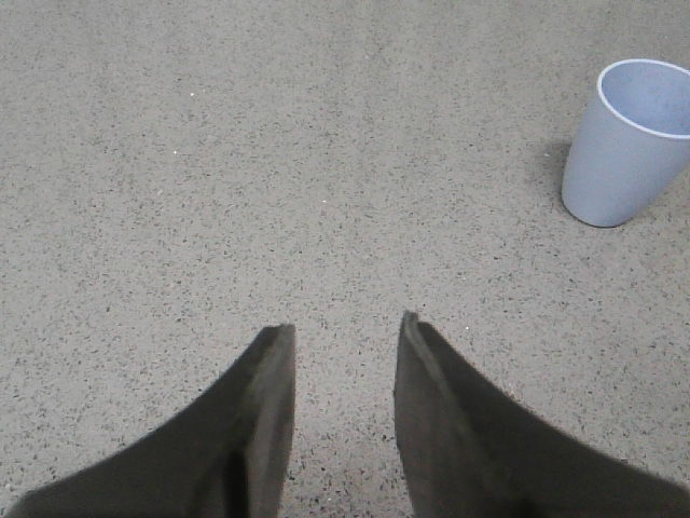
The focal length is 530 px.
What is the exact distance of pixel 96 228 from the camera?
1.297 feet

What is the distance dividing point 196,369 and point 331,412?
0.09 meters

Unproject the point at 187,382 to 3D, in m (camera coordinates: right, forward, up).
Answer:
(-0.098, 0.327, -0.091)

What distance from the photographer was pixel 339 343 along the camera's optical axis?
345 mm

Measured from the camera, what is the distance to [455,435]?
80 millimetres

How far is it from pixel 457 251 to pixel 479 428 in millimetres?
323

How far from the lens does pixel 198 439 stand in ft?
0.24

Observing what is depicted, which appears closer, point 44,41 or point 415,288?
point 415,288

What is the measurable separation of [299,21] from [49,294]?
370mm

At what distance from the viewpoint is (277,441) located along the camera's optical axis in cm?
10.0

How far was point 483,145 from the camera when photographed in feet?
1.51

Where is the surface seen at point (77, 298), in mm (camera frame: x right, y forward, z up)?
(-181, 360, -43)

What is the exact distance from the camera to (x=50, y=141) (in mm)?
448

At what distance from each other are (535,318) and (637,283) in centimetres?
8.4

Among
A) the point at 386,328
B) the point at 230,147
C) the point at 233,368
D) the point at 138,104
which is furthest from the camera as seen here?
the point at 138,104

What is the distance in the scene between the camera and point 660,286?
37.8cm

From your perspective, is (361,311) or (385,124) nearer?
(361,311)

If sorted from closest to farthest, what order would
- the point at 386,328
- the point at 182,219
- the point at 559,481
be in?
the point at 559,481 < the point at 386,328 < the point at 182,219

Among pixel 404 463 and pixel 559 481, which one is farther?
pixel 404 463

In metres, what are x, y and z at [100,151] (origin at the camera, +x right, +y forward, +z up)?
(-0.204, 0.443, 0.069)

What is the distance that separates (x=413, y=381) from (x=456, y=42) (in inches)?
20.13

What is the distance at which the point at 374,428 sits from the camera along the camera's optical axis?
12.34 inches

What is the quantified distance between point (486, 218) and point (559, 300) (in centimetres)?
8.2
